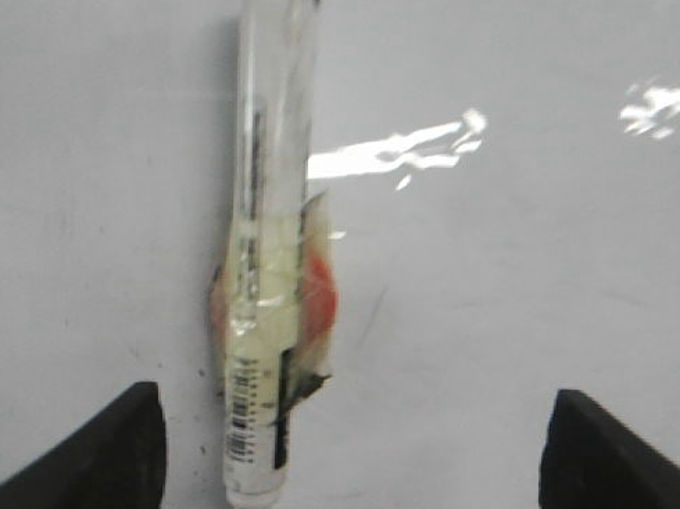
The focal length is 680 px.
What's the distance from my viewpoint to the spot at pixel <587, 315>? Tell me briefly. About 19.5 centimeters.
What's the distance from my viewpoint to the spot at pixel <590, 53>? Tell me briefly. About 17.6 centimeters.
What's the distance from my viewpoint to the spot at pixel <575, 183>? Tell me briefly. About 18.5 centimeters.
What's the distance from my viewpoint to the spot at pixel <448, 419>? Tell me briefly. About 19.3 centimeters.
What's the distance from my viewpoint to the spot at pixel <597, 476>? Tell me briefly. About 9.4 centimeters.
